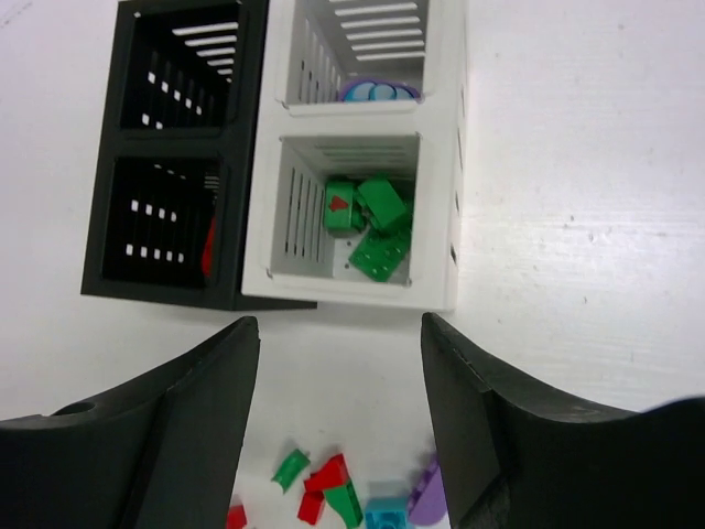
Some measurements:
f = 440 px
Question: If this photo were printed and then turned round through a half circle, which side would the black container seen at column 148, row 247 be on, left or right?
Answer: right

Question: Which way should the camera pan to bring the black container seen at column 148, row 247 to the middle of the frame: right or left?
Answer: left

